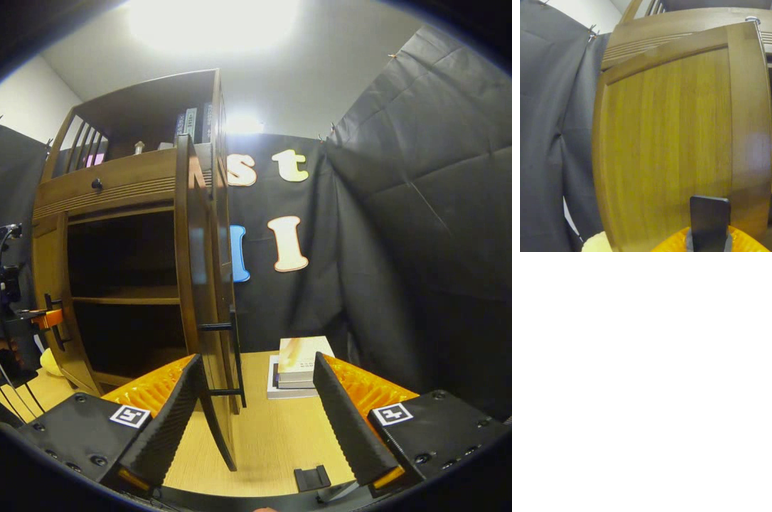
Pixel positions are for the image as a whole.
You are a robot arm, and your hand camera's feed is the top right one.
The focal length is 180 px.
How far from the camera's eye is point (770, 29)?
0.699 feet

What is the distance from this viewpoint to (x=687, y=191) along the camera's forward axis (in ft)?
0.53

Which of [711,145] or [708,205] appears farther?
[711,145]

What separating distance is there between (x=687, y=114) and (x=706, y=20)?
249 mm

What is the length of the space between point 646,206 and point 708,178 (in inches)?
3.91

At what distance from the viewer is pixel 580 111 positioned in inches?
39.38

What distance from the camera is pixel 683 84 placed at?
0.601ft

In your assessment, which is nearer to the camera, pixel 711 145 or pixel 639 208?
pixel 711 145

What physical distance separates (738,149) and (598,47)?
1.32m

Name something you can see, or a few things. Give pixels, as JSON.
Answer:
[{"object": "wooden shoe cabinet", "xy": [738, 30]}]

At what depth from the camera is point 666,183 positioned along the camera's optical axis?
0.595ft

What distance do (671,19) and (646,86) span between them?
21.3 cm

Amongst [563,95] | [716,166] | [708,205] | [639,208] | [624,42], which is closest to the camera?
[708,205]

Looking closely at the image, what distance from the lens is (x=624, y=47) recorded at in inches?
12.70

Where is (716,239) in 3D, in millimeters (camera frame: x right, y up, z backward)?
(42, -91, -90)

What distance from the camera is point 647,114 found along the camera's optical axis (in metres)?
0.21

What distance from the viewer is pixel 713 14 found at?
0.27 metres

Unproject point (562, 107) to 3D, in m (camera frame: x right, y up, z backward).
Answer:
(-0.522, 0.132, -0.972)
